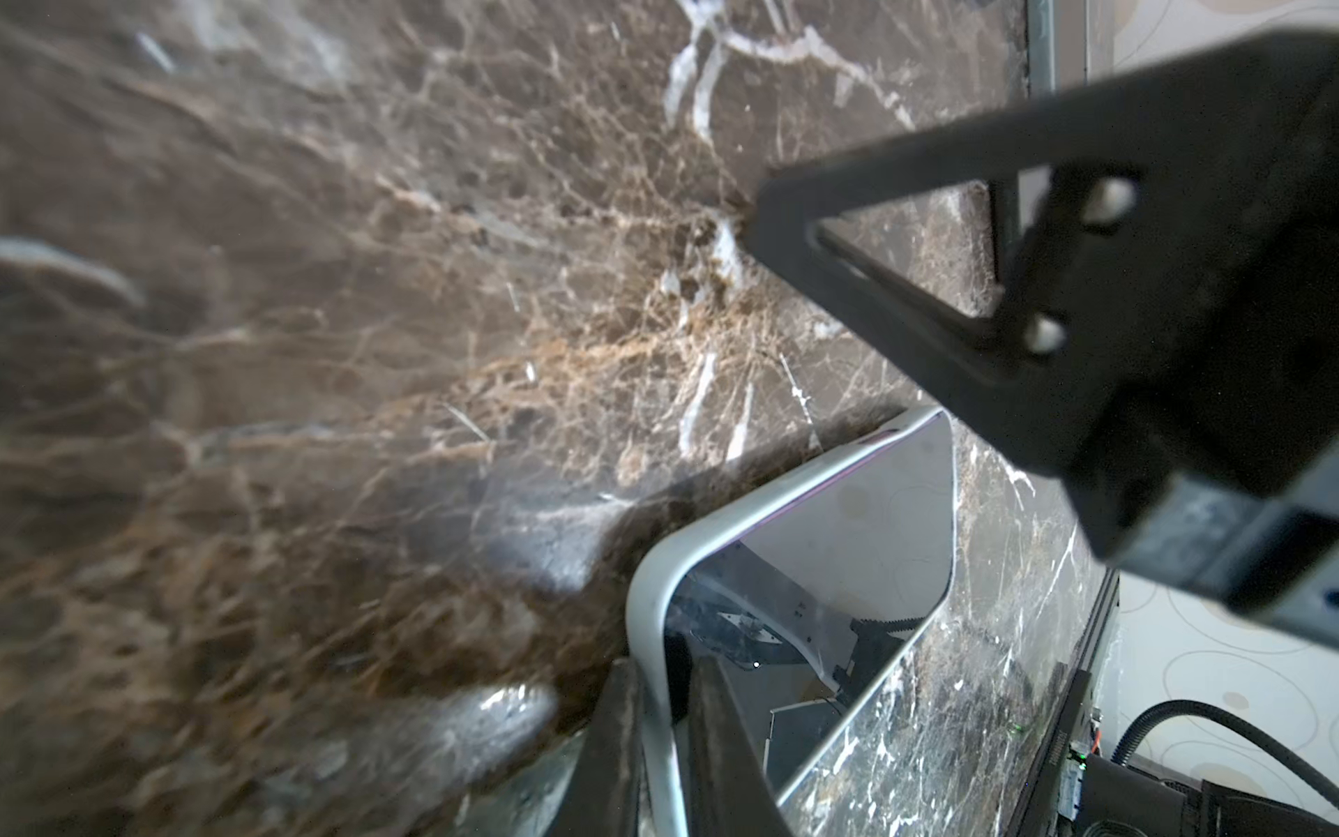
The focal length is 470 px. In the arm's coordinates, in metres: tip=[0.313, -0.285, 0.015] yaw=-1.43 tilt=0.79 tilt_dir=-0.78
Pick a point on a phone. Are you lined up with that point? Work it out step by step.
Phone: pixel (802, 585)
Spot straight below the gripper: (659, 689)
Error right in the image ≈ 0.045 m
Error up in the image ≈ 0.010 m
Image right, in the arm's axes = (cos(yaw), sin(yaw)) = (cos(-1.43), sin(-1.43)) = (0.140, -0.990)
Image up, in the arm's axes = (-sin(yaw), cos(yaw)) = (0.990, 0.140)
Move = error right × image right + error up × image up = 0.045 × (0.140, -0.990) + 0.010 × (0.990, 0.140) = (0.016, -0.043) m
Goal = tip + move = (0.313, -0.285) + (0.016, -0.043) = (0.329, -0.328) m
Distance to move = √(0.016² + (-0.043)²) = 0.046 m
Lined up (within 0.02 m)? 0.046 ≥ 0.02, so no
